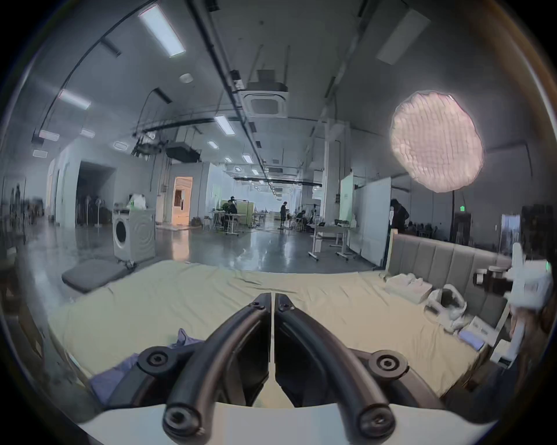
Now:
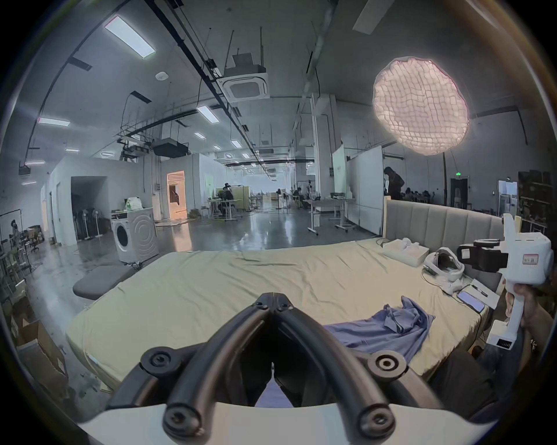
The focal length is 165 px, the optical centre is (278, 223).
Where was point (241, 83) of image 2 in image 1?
[261, 99]
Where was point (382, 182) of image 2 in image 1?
[388, 213]
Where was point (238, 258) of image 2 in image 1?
[236, 278]
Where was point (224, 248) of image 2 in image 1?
[221, 262]
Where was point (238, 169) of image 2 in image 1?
[245, 184]
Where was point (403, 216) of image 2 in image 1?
[409, 251]
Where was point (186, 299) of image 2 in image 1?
[175, 312]
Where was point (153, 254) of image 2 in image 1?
[148, 255]
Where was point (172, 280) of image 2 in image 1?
[163, 288]
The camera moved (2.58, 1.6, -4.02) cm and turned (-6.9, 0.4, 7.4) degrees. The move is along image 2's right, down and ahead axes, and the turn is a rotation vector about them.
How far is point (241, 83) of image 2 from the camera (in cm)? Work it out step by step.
Same point in image 1: (261, 99)
Lens distortion: too large to triangulate
Estimated depth ≈ 251.4 cm
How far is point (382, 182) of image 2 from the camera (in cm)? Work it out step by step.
Same point in image 1: (388, 213)
Lens distortion: too large to triangulate
Estimated depth ≈ 260.0 cm
